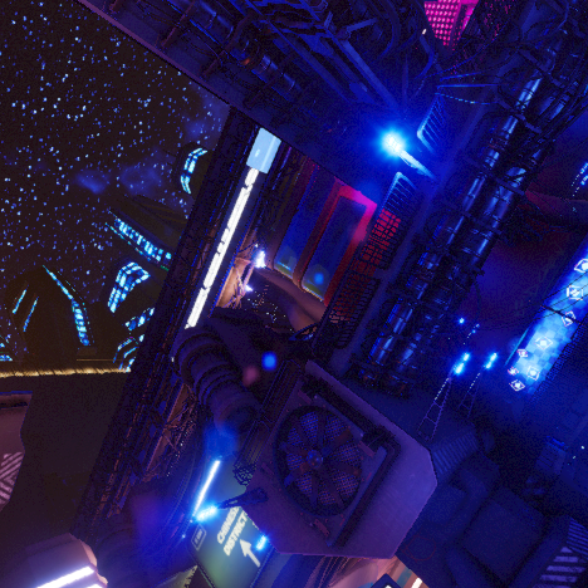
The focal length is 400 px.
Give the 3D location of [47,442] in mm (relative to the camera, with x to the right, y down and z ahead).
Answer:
(-48196, 29236, 77631)

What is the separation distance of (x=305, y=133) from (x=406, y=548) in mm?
18516

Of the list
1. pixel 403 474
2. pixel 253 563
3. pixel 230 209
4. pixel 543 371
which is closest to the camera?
pixel 403 474

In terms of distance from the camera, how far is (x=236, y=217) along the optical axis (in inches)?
1851

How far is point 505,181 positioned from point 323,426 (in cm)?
1093

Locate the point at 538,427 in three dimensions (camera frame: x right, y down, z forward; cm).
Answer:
(1752, 963, 2816)

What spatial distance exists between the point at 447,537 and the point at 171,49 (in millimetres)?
18732

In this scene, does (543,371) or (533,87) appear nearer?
(533,87)

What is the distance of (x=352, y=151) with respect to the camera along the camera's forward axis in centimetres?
1903

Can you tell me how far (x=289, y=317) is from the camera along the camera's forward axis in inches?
2099

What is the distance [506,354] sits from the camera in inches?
1177

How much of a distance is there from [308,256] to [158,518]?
2727 cm

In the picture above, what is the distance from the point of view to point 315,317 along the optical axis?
5375 cm

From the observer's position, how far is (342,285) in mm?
13132

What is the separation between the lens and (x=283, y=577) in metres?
22.1

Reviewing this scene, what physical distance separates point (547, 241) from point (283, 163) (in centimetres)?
2769

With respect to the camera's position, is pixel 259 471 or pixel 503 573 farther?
pixel 259 471

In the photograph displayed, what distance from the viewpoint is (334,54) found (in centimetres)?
1206

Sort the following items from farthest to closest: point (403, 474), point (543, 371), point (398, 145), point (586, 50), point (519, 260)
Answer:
point (519, 260) → point (543, 371) → point (586, 50) → point (403, 474) → point (398, 145)

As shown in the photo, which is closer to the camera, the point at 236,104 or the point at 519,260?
the point at 236,104

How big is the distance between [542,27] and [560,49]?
118cm

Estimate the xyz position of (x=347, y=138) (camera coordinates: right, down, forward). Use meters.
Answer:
(2.35, -6.74, 17.95)

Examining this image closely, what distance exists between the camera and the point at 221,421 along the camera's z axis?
67.5ft
